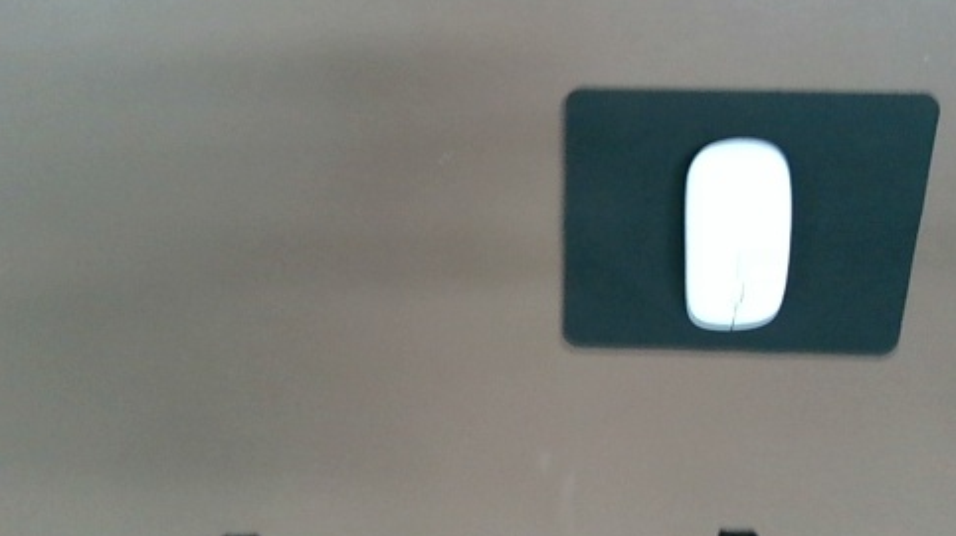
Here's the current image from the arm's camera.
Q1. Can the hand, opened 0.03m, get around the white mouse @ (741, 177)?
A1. no

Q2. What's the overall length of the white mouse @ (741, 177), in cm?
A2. 11.5cm

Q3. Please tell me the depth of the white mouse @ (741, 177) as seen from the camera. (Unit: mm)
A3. 429mm

